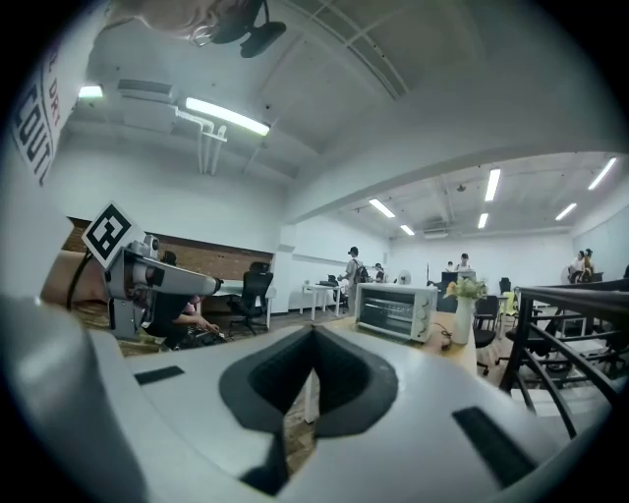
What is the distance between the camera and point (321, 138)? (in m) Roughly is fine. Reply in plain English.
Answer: The depth is 2.3 metres.
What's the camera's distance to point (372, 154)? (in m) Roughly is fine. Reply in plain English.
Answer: That's 1.6 metres.
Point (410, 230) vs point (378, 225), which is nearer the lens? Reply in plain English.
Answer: Point (410, 230) is closest.
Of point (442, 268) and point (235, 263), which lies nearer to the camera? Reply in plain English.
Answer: The closer one is point (235, 263).
